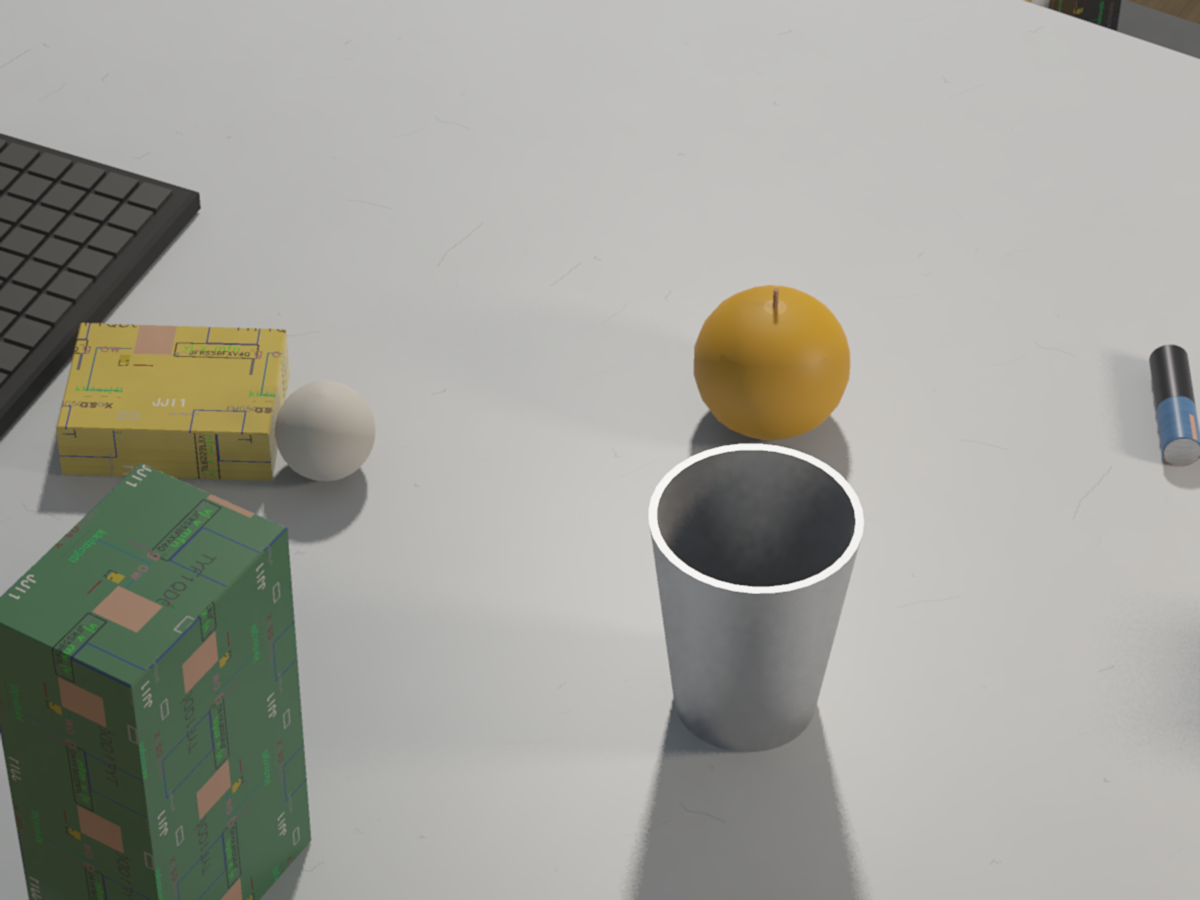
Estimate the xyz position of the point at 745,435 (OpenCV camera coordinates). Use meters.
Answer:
(0.066, -0.007, 1.454)

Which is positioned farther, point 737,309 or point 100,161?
point 100,161

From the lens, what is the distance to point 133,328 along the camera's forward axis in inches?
58.18

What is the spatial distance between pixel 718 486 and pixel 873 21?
481mm

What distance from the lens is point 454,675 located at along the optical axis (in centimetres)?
135.9

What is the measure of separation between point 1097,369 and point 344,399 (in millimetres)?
360

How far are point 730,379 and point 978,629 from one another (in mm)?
159

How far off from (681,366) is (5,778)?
38.5 cm

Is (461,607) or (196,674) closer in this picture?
(196,674)

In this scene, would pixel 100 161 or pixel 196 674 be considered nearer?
pixel 196 674

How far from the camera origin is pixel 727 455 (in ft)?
4.291

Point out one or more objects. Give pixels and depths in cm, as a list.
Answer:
- cup (744, 634): 126.8 cm
- battery (1175, 405): 146.4 cm

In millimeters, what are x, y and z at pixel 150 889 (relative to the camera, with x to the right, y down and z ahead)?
(-167, 163, 1188)

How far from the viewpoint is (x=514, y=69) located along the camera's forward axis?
1.681m

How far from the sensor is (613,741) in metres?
1.332

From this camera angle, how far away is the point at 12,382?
1.473m

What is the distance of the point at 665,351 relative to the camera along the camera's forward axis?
1515mm

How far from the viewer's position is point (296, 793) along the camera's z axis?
49.64 inches
